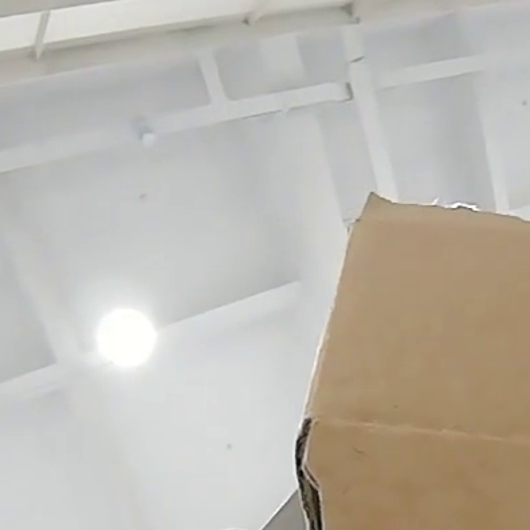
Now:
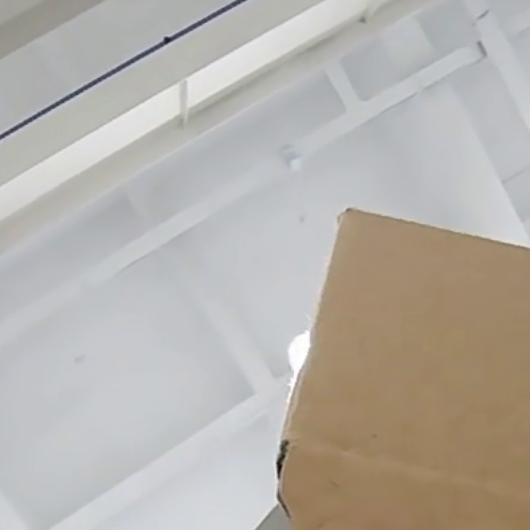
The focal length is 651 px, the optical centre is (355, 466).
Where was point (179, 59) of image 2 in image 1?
out of view
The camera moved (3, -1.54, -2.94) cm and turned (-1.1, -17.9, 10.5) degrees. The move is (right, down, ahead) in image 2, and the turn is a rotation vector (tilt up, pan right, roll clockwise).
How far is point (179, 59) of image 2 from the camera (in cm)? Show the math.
Match in image 1: out of view, so can't triangulate
Estimated depth ≈ 305.8 cm
